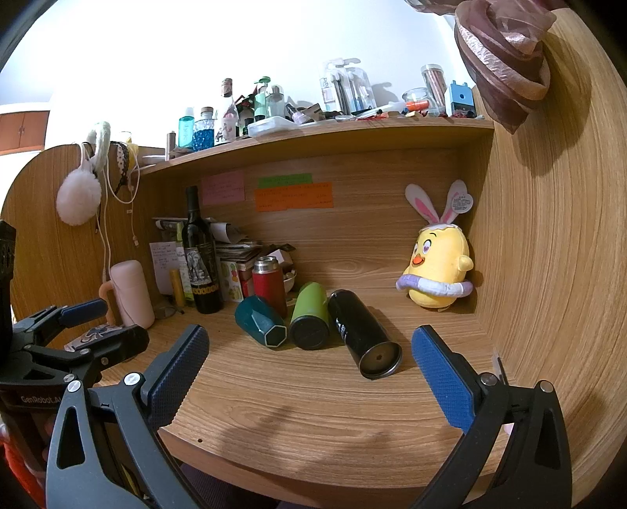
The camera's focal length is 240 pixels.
[request] Pixel x=415, y=97 — depth? No need to be exact. Tell me briefly.
[reply] The camera is 36 cm from pixel x=415, y=97.
[request] Pixel x=265, y=65 — depth? No need to be exact. Tell me briefly.
[reply] The camera is 52 cm from pixel x=265, y=65.
[request] Pixel x=352, y=444 — depth? No need to be exact. Tell me briefly.
[reply] The camera is 19 cm from pixel x=352, y=444.
[request] Pixel x=140, y=266 — depth? No need to be exact. Tell me briefly.
[reply] The camera is 43 cm from pixel x=140, y=266.
[request] Pixel x=352, y=406 — depth? No need to be exact. Tell me briefly.
[reply] The camera is 25 cm from pixel x=352, y=406.
[request] Pixel x=235, y=120 — depth? No need to be exact. Tell me briefly.
[reply] The camera is 41 cm from pixel x=235, y=120.
[request] Estimate, in the real 3D scene, the distance from pixel x=140, y=266 to pixel x=235, y=120. No need to be exact. Tell me briefly.
[reply] I get 37 cm.
[request] Pixel x=415, y=97 and pixel x=467, y=131: distance? No need to be exact. Tell me briefly.
[reply] Roughly 13 cm.
